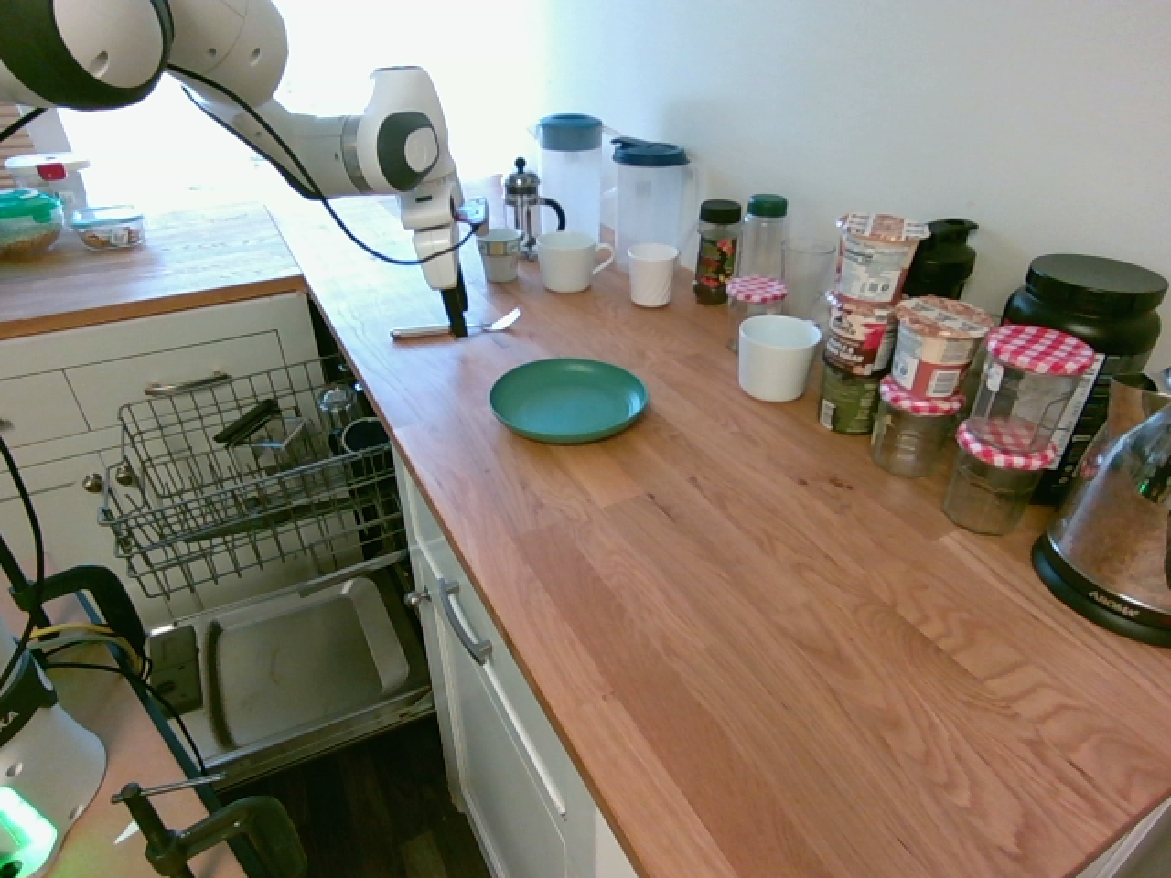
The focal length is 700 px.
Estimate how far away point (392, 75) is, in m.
0.83
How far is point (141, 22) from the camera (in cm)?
44.9
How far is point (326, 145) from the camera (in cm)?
80.5
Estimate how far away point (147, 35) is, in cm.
45.4
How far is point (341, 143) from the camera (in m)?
0.80
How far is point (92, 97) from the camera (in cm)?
44.8
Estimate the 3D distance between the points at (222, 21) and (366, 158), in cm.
23.9
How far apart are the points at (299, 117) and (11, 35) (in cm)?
42.5
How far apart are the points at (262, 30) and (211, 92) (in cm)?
7.2
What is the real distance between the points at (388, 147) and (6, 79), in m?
0.39
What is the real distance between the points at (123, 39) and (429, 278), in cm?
48.0
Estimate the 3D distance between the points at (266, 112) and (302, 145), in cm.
6.0
